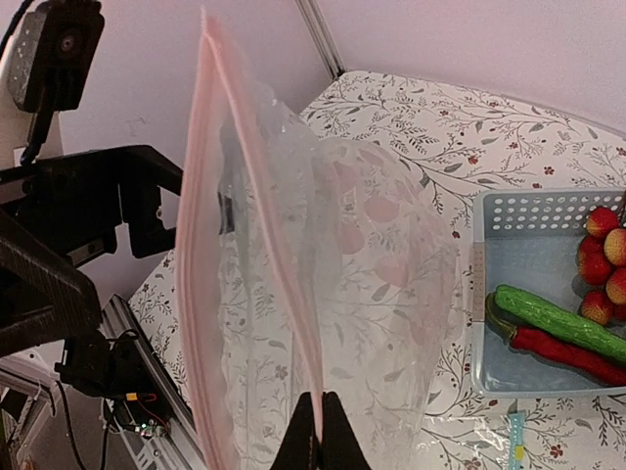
what depth is the point at (110, 290) at
About 589 millimeters.
Between the point at (602, 232) and the point at (506, 36), which is further from where the shot was taken?
The point at (506, 36).
farther from camera: the point at (345, 445) than the point at (115, 457)?
Nope.
How far from the camera would you say the point at (347, 23) is?
About 627 millimeters.
Need depth of the point at (572, 387) from the camera.
About 242 millimeters.
Next, the distance between the point at (345, 445) and the point at (506, 36).
About 599 millimeters.
How far would I have to move to get from the point at (572, 387) to the point at (110, 290) in a straight line?
About 765 millimeters.
